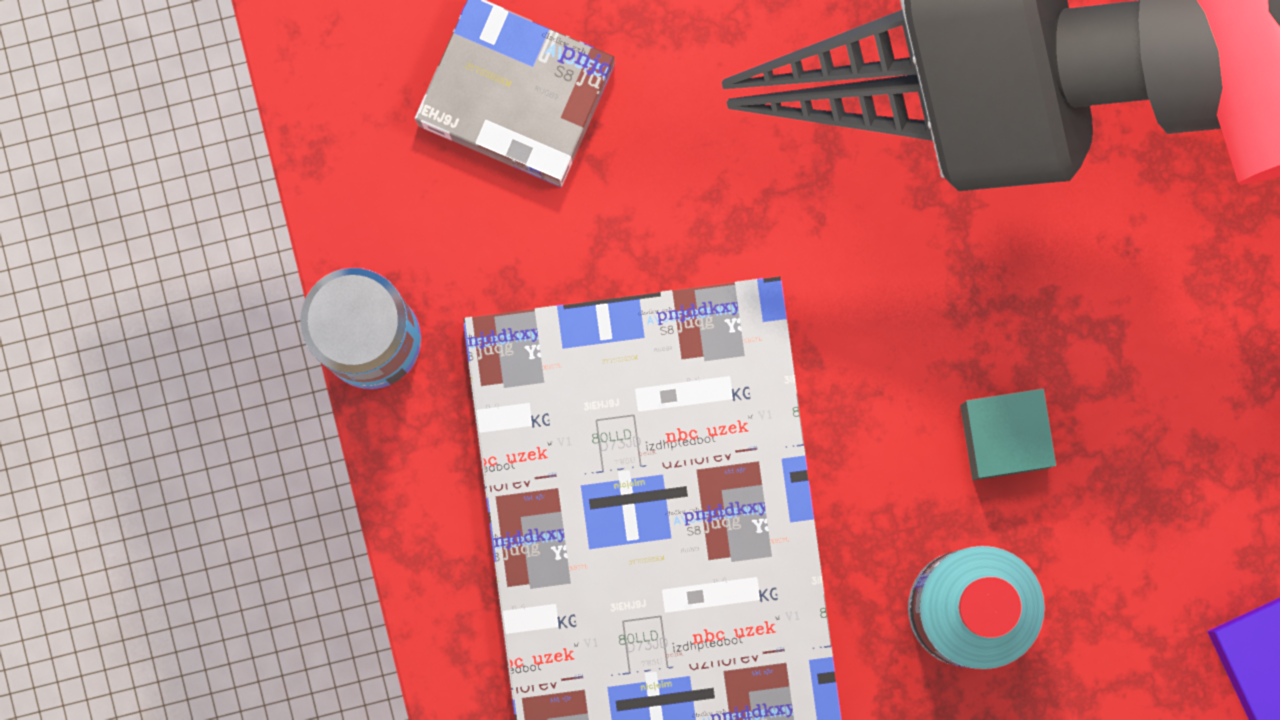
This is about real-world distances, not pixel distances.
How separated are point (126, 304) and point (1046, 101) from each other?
3.493 ft

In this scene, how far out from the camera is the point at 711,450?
6.574 ft

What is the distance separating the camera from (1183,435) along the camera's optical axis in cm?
202.6

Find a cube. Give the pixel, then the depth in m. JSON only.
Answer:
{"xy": [1007, 434], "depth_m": 1.985}

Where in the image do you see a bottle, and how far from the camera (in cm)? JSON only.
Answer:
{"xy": [976, 607], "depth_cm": 187.6}

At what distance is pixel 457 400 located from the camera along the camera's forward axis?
2028mm

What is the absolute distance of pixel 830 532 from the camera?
202.3 cm

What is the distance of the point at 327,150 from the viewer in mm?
2037

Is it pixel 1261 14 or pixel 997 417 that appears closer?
pixel 1261 14

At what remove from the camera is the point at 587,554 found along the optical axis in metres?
2.000

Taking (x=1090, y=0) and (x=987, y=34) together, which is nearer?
(x=987, y=34)

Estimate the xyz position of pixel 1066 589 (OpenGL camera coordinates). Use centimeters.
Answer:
(22.7, -12.2, -202.0)

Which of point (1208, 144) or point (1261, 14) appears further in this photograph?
point (1208, 144)

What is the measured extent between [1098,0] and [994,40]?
293mm

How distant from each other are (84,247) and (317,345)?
824mm

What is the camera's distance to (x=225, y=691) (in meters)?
2.661

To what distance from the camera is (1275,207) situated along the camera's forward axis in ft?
6.674

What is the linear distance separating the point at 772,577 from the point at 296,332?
75.9 centimetres

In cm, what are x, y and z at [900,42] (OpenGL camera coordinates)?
(14.0, 17.1, -204.1)
